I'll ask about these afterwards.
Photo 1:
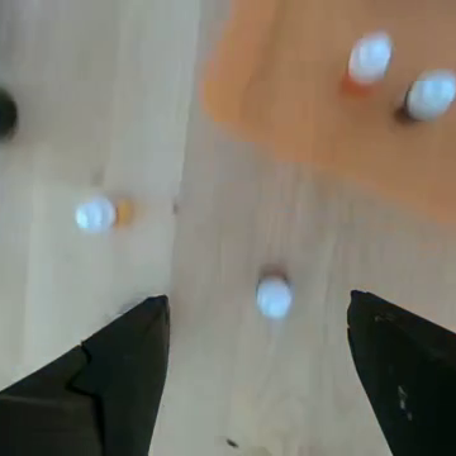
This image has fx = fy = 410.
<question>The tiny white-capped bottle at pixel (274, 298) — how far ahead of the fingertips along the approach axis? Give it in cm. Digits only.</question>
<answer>9.4</answer>
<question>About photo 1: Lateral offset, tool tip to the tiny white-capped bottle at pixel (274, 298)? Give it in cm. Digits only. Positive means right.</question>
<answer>1.9</answer>
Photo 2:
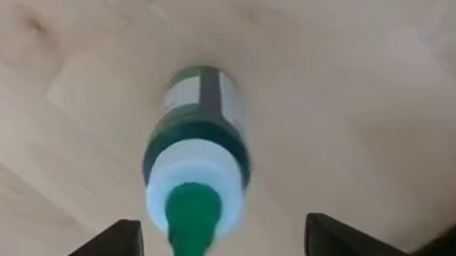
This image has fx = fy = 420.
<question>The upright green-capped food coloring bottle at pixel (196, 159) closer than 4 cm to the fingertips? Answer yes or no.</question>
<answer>yes</answer>
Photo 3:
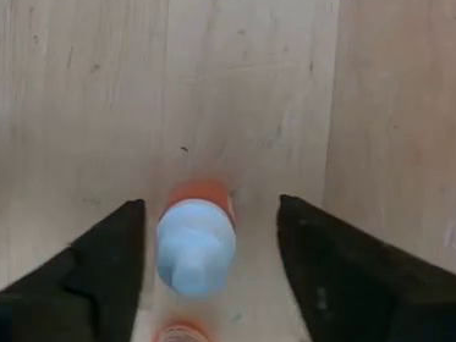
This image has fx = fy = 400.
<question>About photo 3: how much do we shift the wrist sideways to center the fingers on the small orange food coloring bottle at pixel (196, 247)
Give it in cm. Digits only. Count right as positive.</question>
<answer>-0.5</answer>
